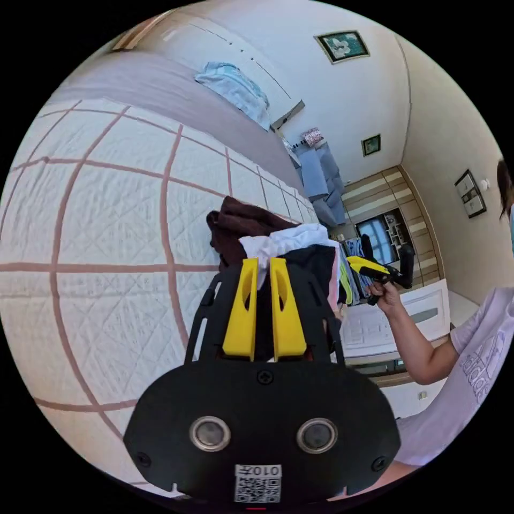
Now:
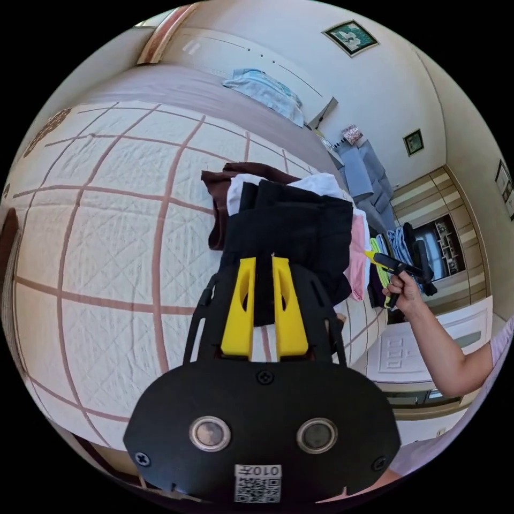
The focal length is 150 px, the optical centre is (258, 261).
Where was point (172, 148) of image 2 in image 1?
[153, 181]
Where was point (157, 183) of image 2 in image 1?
[151, 245]
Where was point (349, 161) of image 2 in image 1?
[307, 162]
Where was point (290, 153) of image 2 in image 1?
[263, 168]
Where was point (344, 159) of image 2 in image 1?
[301, 160]
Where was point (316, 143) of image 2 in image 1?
[280, 148]
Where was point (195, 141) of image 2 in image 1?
[177, 167]
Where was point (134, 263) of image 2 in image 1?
[166, 353]
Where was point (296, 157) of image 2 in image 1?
[268, 172]
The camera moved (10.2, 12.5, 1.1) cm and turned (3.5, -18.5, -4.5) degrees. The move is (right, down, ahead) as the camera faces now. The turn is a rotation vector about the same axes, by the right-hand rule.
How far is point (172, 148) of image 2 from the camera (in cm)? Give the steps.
Match in image 1: (153, 181)
Lens distortion: too large to triangulate
Estimated depth ≈ 25.7 cm
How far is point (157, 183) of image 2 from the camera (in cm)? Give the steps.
Match in image 1: (151, 245)
Lens distortion: too large to triangulate
Estimated depth ≈ 22.2 cm
